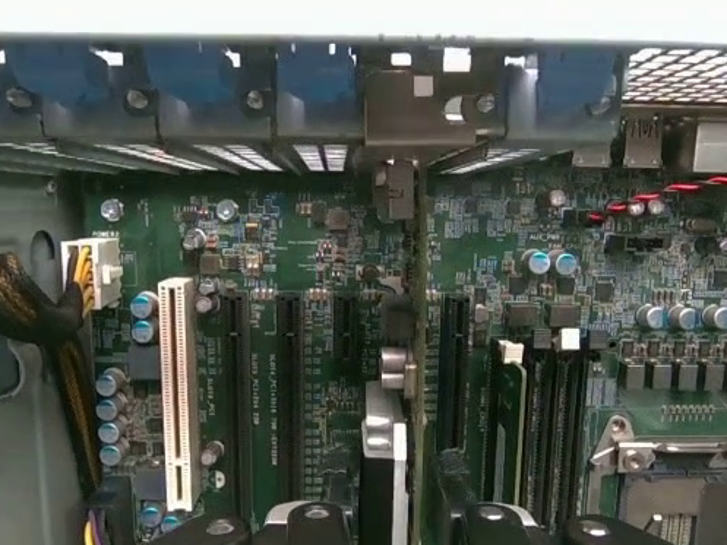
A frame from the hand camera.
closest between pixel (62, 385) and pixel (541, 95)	pixel (541, 95)
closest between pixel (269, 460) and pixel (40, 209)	pixel (40, 209)
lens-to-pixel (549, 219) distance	21.9cm
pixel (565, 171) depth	21.7cm
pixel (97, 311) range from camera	21.7cm
